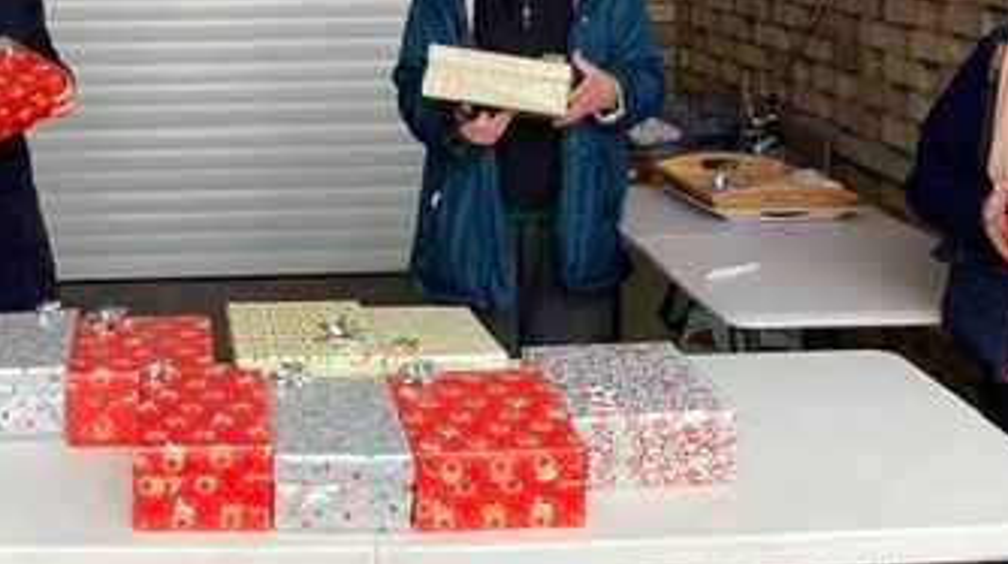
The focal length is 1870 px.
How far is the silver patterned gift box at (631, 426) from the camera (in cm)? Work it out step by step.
Endpoints: (528, 352), (728, 476)
True size ≈ 34.9 cm
Apparent size = √((728 - 528)² + (476 - 352)²) = 235 px
Distance from the camera = focal length · true size / apparent size = 1870 · 34.9 / 235 = 277.7 cm
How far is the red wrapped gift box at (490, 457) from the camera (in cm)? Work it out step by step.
Endpoints: (409, 450), (585, 450)
True size ≈ 24.5 cm
Apparent size = 585 - 409 = 176 px
Distance from the camera = focal length · true size / apparent size = 1870 · 24.5 / 176 = 260.3 cm
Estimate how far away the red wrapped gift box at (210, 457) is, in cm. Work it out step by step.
Endpoints: (202, 366), (202, 532)
True size ≈ 22.9 cm
Apparent size = 532 - 366 = 166 px
Distance from the camera = focal length · true size / apparent size = 1870 · 22.9 / 166 = 258.0 cm
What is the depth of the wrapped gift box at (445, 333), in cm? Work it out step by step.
Endpoints: (364, 311), (509, 358)
True size ≈ 26.3 cm
Apparent size = √((509 - 364)² + (358 - 311)²) = 152 px
Distance from the camera = focal length · true size / apparent size = 1870 · 26.3 / 152 = 323.6 cm
